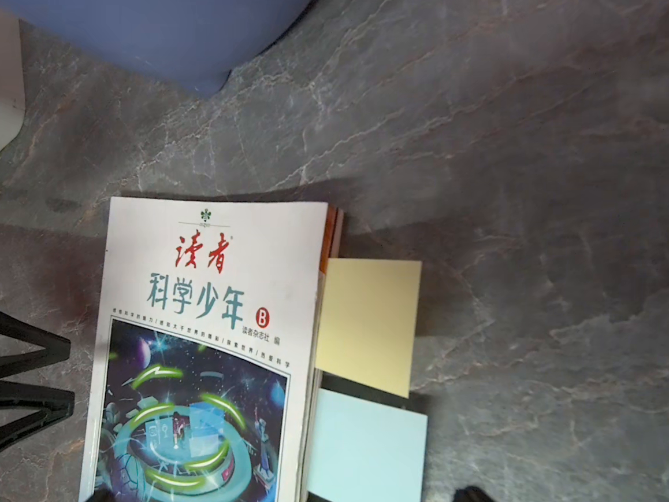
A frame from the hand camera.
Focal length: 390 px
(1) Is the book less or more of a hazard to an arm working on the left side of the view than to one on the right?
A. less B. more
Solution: B
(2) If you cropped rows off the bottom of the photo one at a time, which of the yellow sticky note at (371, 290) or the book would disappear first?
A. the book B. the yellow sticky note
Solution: A
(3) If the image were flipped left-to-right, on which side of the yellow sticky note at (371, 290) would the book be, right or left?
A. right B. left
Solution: A
